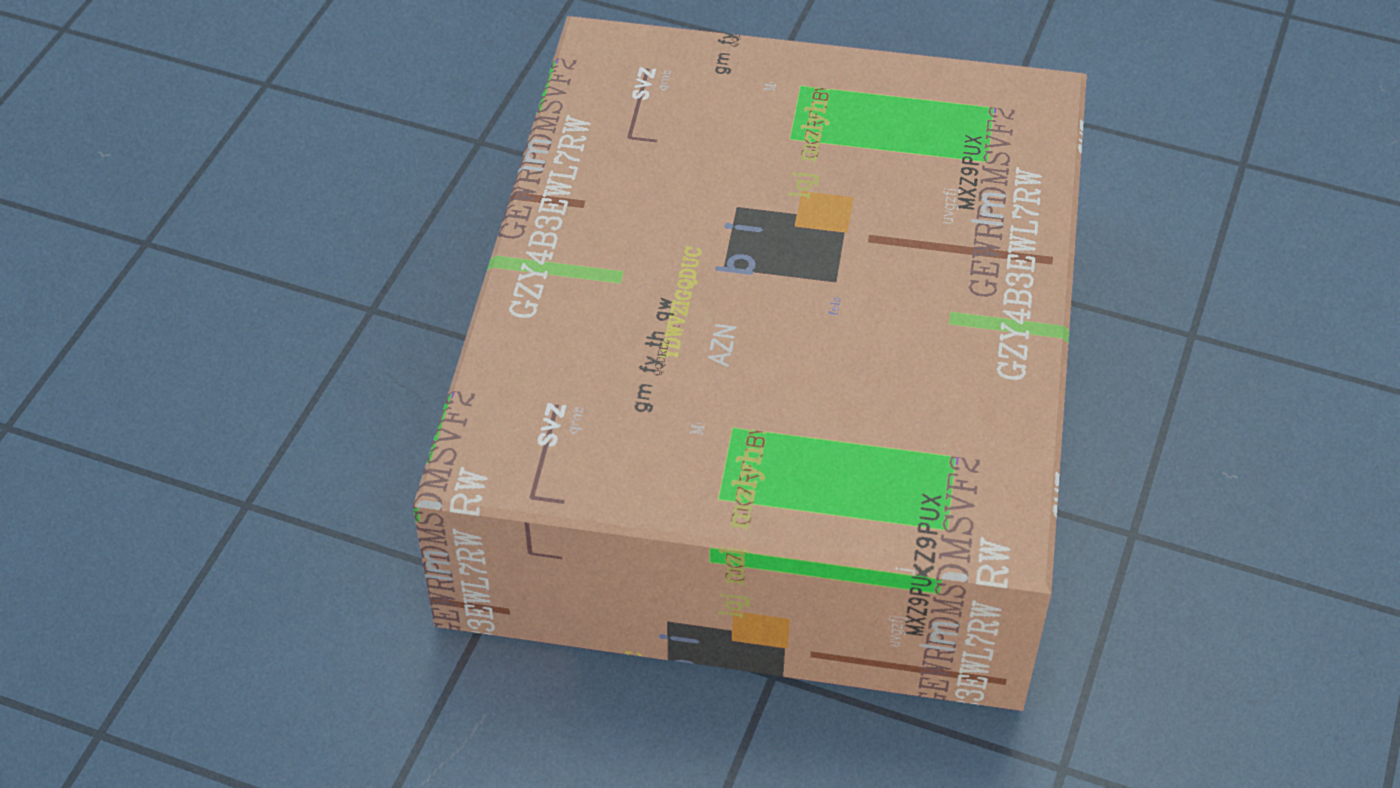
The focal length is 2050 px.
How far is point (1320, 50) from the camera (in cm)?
32.6
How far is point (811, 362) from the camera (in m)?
0.250
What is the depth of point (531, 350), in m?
0.251
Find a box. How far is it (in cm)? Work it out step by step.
Location: (769, 365)
Opposite edges: (475, 309), (1064, 393)
Span in the image = √((1064 - 475)² + (393 - 309)²) = 595 px
Actual span ≈ 7.3 cm
Distance = focal length × actual span / span in the image = 2050 × 7.3 / 595 = 25.2 cm
